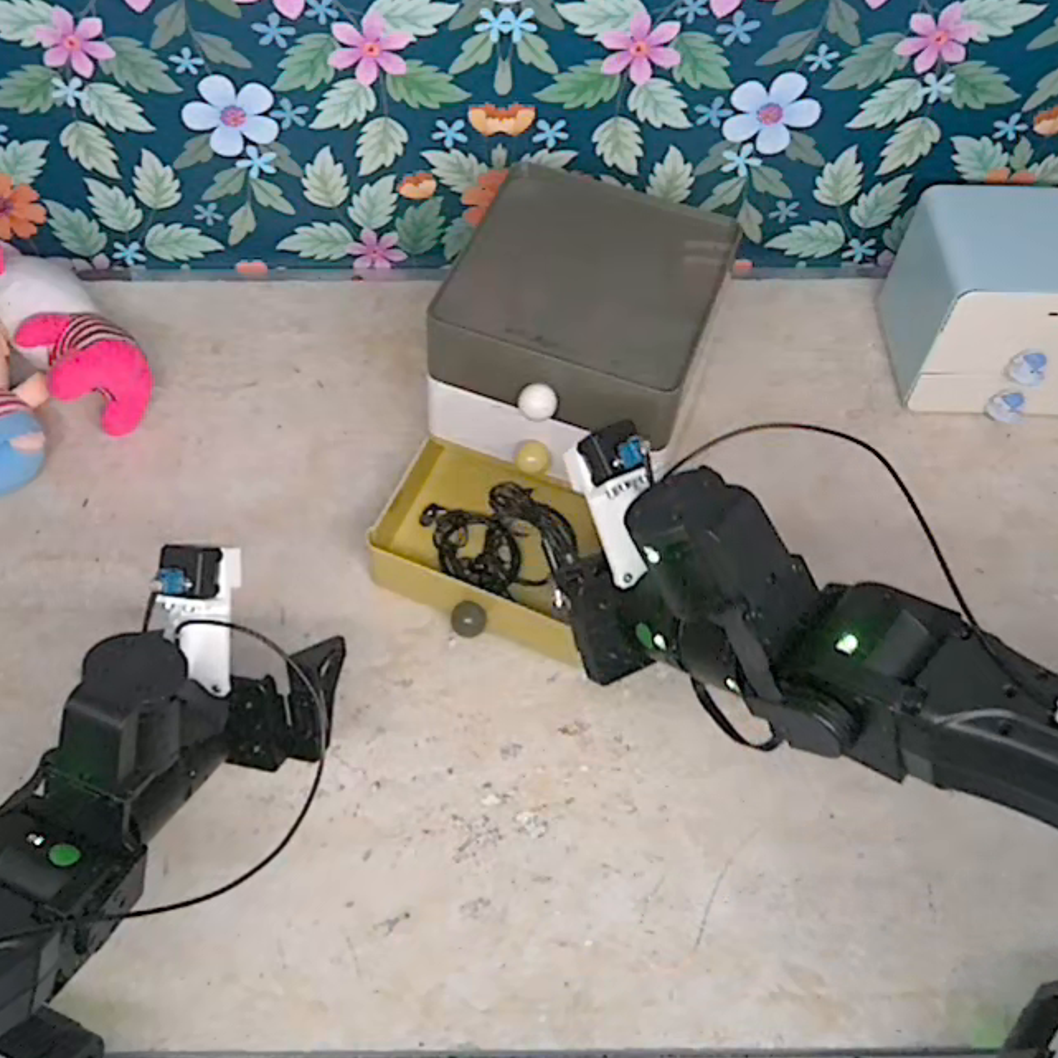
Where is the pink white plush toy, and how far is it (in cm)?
(51, 316), 105.8 cm
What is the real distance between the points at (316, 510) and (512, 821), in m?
0.308
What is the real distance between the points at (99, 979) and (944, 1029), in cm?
56.6
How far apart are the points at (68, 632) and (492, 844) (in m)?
0.382
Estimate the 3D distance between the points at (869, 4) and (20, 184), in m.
0.800
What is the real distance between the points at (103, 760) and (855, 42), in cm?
85.4
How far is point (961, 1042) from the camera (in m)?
0.788
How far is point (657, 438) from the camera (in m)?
0.913
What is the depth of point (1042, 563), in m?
1.016
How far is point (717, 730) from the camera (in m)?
0.688
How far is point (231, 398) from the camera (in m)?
1.135
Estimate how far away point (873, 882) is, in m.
0.862
